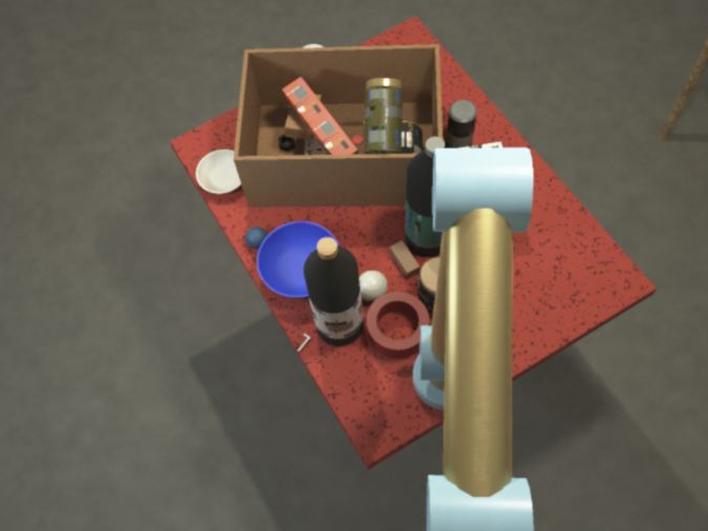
The distance of the ball located at column 255, row 237 from point column 537, row 211 is about 2 feet.
The distance separating the can located at column 460, row 124 and point column 65, row 154 is roughly 5 feet.
Looking at point column 65, row 154 and the can located at column 460, row 124, the camera sits closer to the can located at column 460, row 124.
Looking at the jar located at column 382, row 116 and point column 361, row 97, the one further back is point column 361, row 97.
The ball located at column 255, row 237 is at a depth of 5 feet.
